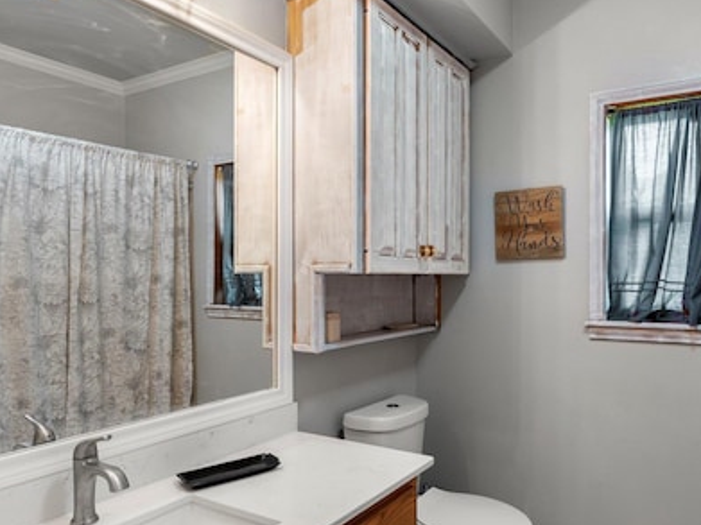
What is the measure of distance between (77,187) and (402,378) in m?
1.61

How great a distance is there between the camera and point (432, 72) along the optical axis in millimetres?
2100

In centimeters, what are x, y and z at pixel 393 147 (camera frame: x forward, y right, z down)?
(185, 17, -41)

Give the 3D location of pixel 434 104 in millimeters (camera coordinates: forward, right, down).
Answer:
(2103, 363, -655)

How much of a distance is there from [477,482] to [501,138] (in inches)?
65.2

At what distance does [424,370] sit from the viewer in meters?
2.53

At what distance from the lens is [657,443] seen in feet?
6.13

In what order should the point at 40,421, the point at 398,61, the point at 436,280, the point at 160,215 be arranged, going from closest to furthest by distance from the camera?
the point at 40,421, the point at 160,215, the point at 398,61, the point at 436,280

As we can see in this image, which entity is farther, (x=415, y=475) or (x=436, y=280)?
(x=436, y=280)

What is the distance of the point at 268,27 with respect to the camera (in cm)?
185

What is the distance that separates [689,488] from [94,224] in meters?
2.25

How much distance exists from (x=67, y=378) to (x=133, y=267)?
32cm

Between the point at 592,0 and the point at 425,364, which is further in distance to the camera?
the point at 425,364

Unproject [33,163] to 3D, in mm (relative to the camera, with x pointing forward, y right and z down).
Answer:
(1304, -714, -223)

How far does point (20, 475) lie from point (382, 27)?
1.65 m

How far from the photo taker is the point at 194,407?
1558 millimetres

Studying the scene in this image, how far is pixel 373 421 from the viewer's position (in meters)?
1.97

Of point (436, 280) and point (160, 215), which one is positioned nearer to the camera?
point (160, 215)

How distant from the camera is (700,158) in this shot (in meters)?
1.81

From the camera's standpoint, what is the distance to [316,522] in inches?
44.0

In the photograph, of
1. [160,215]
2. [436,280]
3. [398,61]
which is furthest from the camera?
[436,280]

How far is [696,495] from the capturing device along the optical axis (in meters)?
1.78

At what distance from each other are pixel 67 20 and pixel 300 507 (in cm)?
131
